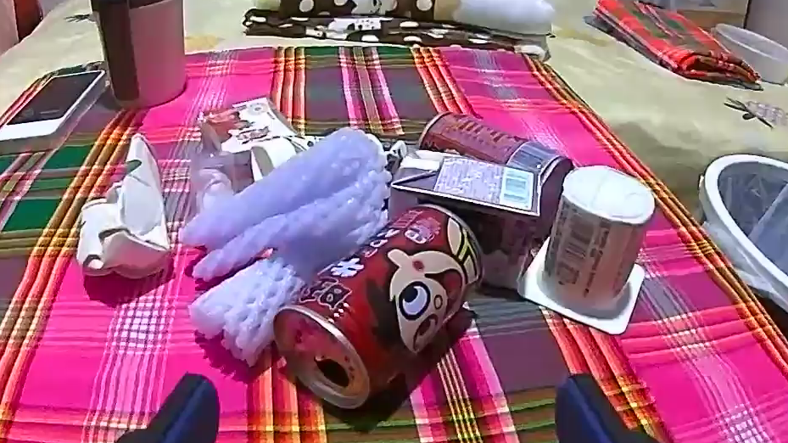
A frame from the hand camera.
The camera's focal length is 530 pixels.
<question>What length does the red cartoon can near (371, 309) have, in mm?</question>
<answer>It's about 96 mm long.</answer>
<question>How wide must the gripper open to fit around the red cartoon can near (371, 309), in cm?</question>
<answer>Around 4.5 cm across.</answer>
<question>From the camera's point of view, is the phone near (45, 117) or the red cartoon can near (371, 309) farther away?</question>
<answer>Probably the phone.</answer>
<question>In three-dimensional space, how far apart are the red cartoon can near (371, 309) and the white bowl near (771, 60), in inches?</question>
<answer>It comes to 49.5 in.</answer>
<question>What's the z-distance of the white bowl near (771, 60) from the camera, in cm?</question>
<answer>That's 92.5 cm.</answer>
